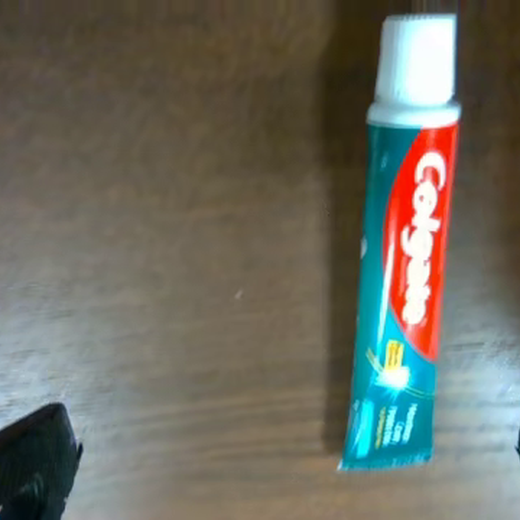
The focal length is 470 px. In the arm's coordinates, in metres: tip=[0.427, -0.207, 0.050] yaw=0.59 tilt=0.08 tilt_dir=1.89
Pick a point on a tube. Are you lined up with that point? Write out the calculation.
Tube: pixel (406, 246)
Where the gripper would land: (295, 301)
Error right in the image ≈ 0.028 m
Error up in the image ≈ 0.026 m
Image right, in the arm's axes = (cos(yaw), sin(yaw)) = (cos(0.59), sin(0.59)) = (0.831, 0.556)
Image up, in the arm's axes = (-sin(yaw), cos(yaw)) = (-0.556, 0.831)
Move = error right · image right + error up · image up = 0.028 · (0.831, 0.556) + 0.026 · (-0.556, 0.831) = (0.009, 0.037) m
Target = tip + move = (0.427, -0.207) + (0.009, 0.037) = (0.436, -0.170) m
Length of the move = √(0.009² + 0.037²) = 0.038 m
Lined up (within 0.02 m)? 0.038 ≥ 0.02, so no
